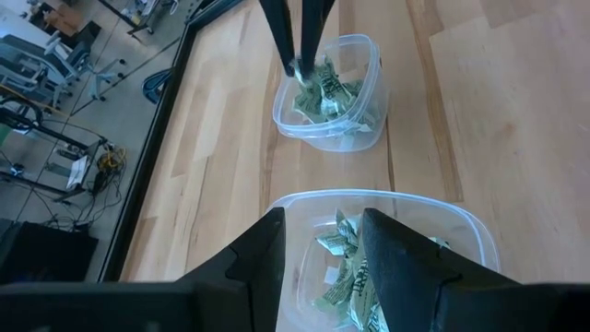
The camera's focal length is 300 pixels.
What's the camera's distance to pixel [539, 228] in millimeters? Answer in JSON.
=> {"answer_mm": 162}
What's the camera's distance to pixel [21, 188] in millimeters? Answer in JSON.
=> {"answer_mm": 3116}
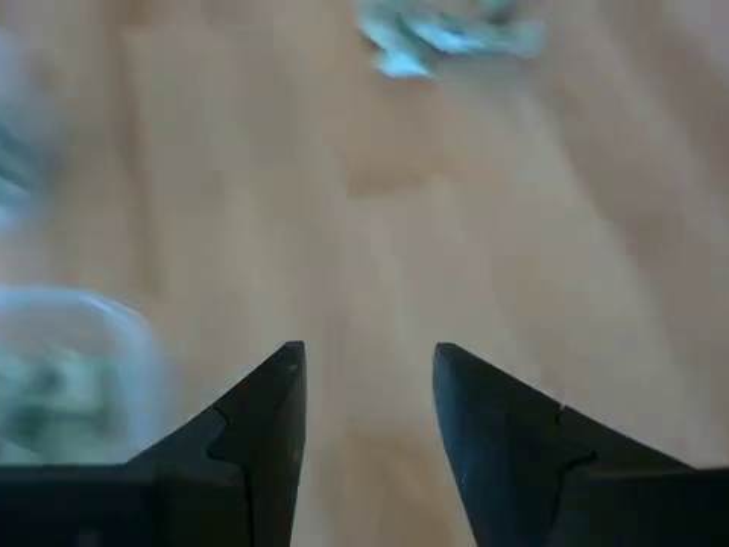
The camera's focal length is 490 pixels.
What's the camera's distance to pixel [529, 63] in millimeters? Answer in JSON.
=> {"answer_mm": 225}
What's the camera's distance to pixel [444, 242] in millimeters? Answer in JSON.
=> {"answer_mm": 199}
